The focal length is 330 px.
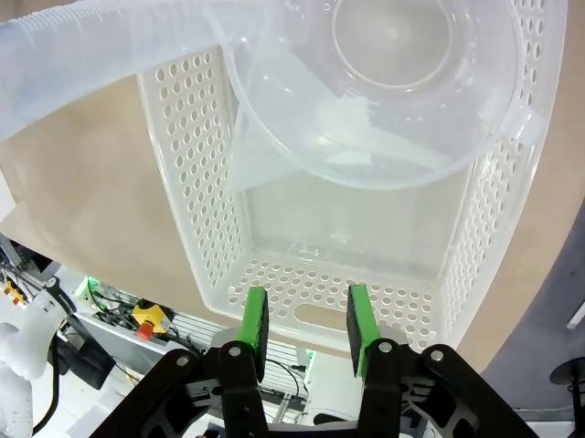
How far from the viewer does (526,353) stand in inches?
58.58

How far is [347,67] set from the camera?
204mm

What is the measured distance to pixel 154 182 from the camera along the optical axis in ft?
1.088

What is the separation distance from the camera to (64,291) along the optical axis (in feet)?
2.496

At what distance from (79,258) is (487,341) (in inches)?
25.84

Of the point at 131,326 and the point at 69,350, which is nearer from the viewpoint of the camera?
the point at 131,326

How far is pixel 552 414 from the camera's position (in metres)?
1.772

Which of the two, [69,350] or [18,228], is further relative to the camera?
[69,350]

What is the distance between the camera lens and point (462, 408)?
81mm

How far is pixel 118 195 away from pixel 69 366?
2853mm

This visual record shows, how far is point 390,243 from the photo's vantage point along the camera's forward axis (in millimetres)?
278

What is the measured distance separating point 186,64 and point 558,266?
1562 mm

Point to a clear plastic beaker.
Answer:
(393, 91)

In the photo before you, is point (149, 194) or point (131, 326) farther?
point (131, 326)

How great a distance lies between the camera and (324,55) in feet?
0.668

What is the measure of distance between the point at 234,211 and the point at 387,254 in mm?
141

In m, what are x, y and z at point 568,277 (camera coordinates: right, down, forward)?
(1.237, 0.248, 1.125)

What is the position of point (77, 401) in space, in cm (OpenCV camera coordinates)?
(-194.1, 159.7, 219.5)
